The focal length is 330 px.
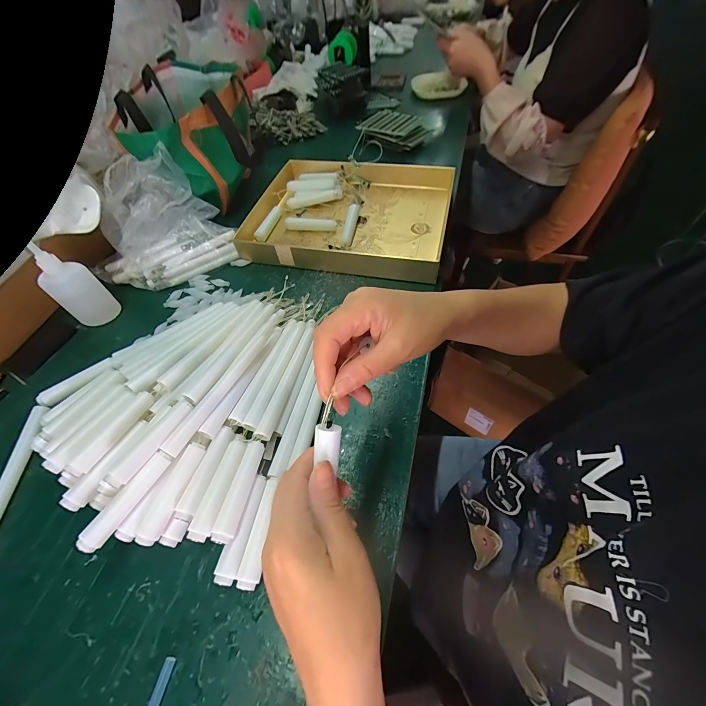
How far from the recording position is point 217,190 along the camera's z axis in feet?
1.785

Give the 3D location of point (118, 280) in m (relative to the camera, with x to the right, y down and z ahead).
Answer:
(-0.357, -0.110, 0.501)

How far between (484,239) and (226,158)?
893 mm

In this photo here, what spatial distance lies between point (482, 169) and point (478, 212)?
11.6 centimetres

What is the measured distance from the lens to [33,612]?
0.281 metres

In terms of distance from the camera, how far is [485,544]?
0.397 metres

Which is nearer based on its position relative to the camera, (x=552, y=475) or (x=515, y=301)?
(x=552, y=475)

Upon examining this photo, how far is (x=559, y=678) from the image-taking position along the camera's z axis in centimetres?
20.2

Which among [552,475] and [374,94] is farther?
[374,94]

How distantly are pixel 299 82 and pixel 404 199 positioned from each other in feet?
1.972

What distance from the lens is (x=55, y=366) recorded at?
431 mm

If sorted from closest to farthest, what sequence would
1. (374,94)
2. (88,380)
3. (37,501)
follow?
(37,501) → (88,380) → (374,94)

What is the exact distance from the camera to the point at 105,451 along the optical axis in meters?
0.302

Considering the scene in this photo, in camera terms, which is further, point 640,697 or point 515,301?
point 515,301

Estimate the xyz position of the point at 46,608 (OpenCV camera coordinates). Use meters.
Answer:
(-0.263, 0.219, 0.282)

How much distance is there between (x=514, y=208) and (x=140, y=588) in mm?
1171

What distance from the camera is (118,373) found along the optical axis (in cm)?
36.4

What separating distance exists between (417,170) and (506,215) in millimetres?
583

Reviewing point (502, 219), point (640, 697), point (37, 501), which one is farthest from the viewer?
point (502, 219)

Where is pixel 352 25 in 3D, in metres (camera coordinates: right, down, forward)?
(-0.002, -0.860, 0.863)

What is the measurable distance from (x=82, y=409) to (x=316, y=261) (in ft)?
1.099

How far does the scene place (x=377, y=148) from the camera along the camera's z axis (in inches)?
26.76

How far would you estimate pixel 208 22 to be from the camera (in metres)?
0.843
